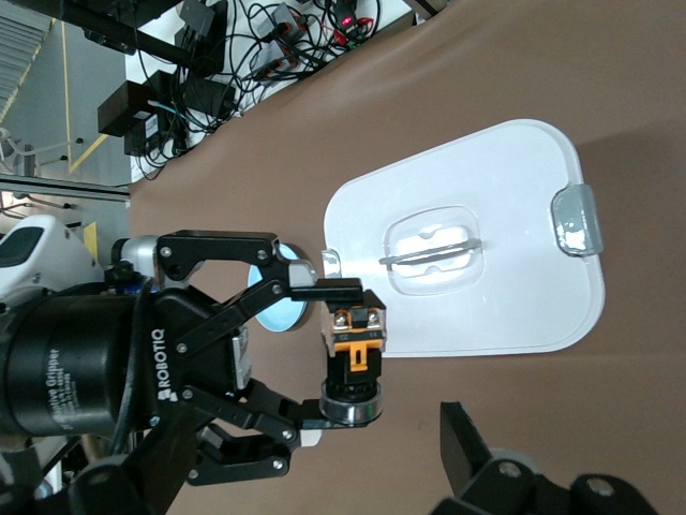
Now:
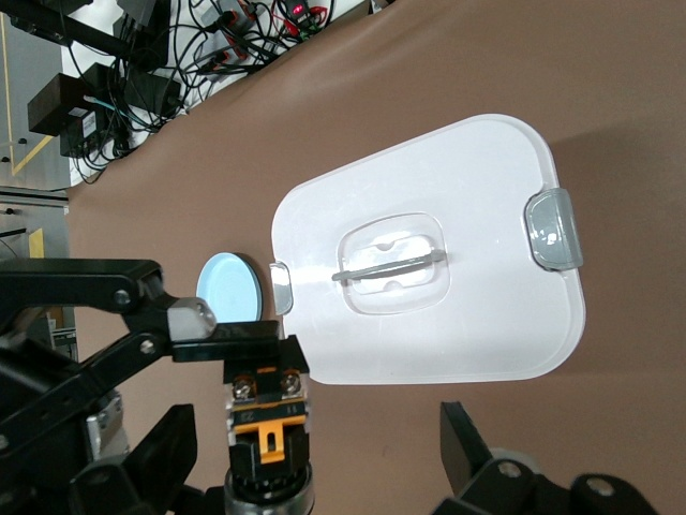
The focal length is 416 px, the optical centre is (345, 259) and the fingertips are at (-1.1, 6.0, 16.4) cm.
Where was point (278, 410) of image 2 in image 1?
[364, 334]
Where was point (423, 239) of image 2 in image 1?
[461, 229]
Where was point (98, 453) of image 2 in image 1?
[237, 363]
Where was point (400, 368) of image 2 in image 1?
[437, 342]
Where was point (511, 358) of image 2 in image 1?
[536, 333]
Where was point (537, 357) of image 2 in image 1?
[559, 332]
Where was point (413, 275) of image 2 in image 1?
[451, 260]
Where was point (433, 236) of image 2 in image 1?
[470, 226]
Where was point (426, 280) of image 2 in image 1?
[462, 265]
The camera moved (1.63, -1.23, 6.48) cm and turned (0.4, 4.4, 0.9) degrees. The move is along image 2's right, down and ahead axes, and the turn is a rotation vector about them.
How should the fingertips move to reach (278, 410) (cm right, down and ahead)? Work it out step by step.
Match in image 1: (364, 334)
Lens distortion: small
Without the rotation = (364, 334) rotated by (-0.4, -4.4, -0.9) degrees = (333, 337)
Parallax in y = 337 − 410 = -73 px
Pixels from centre = 337 − 259 = 78 px
Depth = (focal length × move down − pixels from centre × move ahead) ÷ parallax = (416 × (-1.23) − 78 × 6.48) ÷ (-73) = (-511.68 − 505.44) ÷ (-73) = -1017.12 ÷ (-73) = 13.9 cm
Right of the camera = (x − centre x) × depth ÷ focal length = (278 − 345) × 13.9 ÷ 416 = -2.2 cm
Down from the camera = (y − centre y) × depth ÷ focal length = (410 − 259) × 13.9 ÷ 416 = 5.0 cm
Offset = (right, down, depth) − fingertips = (-2.2, 5.0, 13.9) − (-1.1, 6.0, 16.4) = (-1.1, -1.0, -2.5) cm
Would closing now pinch that exact spot? maybe
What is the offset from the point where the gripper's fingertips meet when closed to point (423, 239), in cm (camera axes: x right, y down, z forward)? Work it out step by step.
Match in image 1: (461, 229)
Lens distortion: small
Without the rotation = (461, 229) rotated by (-0.4, -4.4, -0.9) degrees = (427, 231)
Parallax in y = 231 − 239 = -8 px, too small to triangulate
Estimated depth ≈ 39.7 cm
Right of the camera = (x − centre x) × depth ÷ focal length = (423 − 345) × 39.7 ÷ 416 = 7.4 cm
Down from the camera = (y − centre y) × depth ÷ focal length = (239 − 259) × 39.7 ÷ 416 = -1.9 cm
Offset = (right, down, depth) − fingertips = (7.4, -1.9, 39.7) − (-1.1, 6.0, 16.4) = (8.5, -7.9, 23.3) cm
Would closing now pinch that exact spot? no
